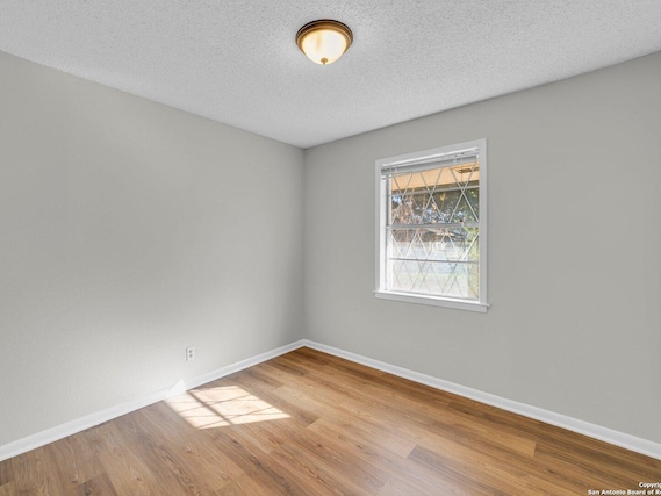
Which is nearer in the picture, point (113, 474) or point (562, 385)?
point (113, 474)

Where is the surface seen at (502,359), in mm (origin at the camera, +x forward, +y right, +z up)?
(2639, 1374, -896)

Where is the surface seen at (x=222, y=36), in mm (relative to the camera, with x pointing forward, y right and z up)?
(1795, -619, 1204)

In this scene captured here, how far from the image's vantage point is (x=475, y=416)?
8.21 ft

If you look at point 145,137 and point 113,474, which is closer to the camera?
point 113,474

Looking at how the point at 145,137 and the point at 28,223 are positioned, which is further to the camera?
the point at 145,137

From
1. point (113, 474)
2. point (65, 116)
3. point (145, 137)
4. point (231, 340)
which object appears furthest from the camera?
point (231, 340)

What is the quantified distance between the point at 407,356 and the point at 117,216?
2822mm

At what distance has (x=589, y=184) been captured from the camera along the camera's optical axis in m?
2.28

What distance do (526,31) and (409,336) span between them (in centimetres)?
247

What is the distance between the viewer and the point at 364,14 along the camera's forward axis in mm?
1651

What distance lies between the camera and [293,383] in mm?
2994

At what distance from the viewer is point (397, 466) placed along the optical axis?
1943 mm

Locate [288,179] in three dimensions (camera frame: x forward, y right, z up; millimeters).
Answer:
(3845, -514, 828)

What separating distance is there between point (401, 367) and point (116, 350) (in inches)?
99.0

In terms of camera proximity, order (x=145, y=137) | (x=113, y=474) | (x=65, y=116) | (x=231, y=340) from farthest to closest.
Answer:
(x=231, y=340)
(x=145, y=137)
(x=65, y=116)
(x=113, y=474)

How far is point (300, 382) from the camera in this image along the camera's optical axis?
3.02m

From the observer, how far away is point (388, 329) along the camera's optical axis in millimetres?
3301

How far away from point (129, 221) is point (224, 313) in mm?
1231

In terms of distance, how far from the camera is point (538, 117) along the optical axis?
2.46m

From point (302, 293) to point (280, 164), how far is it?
1.61 m

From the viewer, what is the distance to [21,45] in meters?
1.83

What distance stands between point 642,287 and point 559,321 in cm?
51
